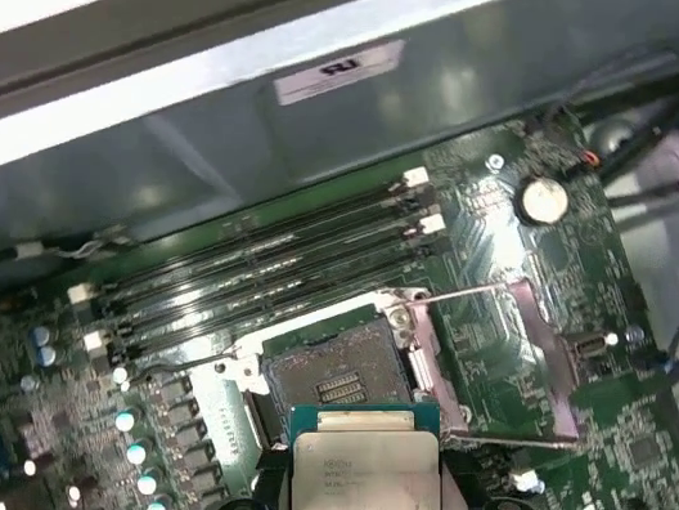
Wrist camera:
What is the depth value of the cpu located at <363, 495>? In cm, please.
14.7 cm.
How far is the cpu located at <363, 495> located from the green motherboard located at <506, 255>? In cm, please.
13.0 cm.
I want to know how far the uncovered socket located at <337, 374> is from the camera. In cm, please.
22.3 cm.
Depth reading at the case wall located at <313, 139>? In cm, please.
16.9 cm.
Would you say the surface at <7, 353> is behind the surface at <307, 150>, depth-wise, from the camera's view? Write 1 for yes and 0 for no.
1
How far is the uncovered socket located at <337, 374> to the case wall located at <313, 139>? In cm, please.
10.6 cm.
What's the distance to the green motherboard located at <506, 255> from the camera position? In cm, please.
23.2 cm.
I'm wondering how far the surface at <625, 393> is from the surface at <307, 150>. In cm, please.
18.2 cm.
